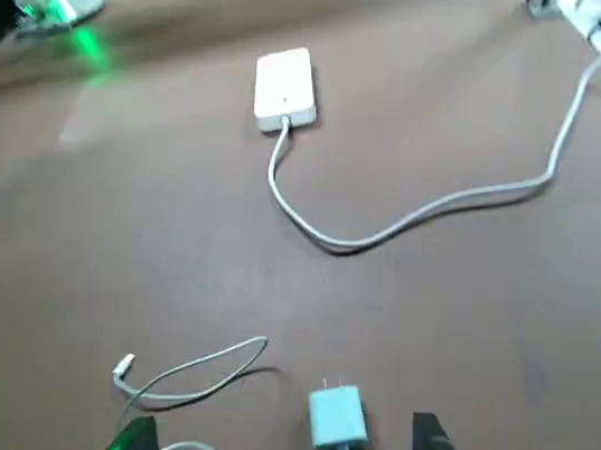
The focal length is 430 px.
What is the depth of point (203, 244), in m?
0.521
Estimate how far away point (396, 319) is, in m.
0.410
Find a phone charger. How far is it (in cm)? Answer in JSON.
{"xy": [284, 82], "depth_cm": 66.3}
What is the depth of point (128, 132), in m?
0.716
